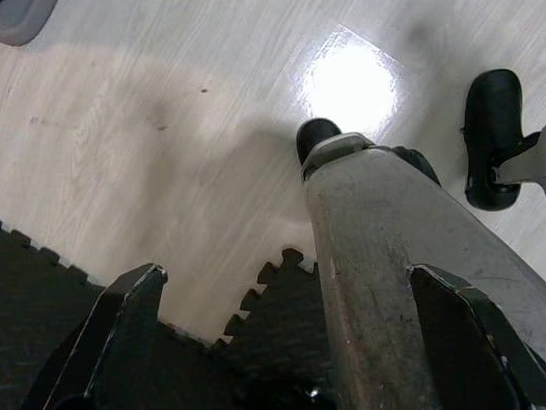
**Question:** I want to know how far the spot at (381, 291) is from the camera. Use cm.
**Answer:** 13.0 centimeters

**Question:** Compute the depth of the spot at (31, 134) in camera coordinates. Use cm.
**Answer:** 58.2 centimeters

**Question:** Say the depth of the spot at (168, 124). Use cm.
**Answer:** 57.9 centimeters

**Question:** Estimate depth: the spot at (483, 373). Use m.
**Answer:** 0.079 meters

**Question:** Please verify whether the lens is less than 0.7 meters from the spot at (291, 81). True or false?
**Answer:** true

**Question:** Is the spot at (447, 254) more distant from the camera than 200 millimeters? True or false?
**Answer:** false

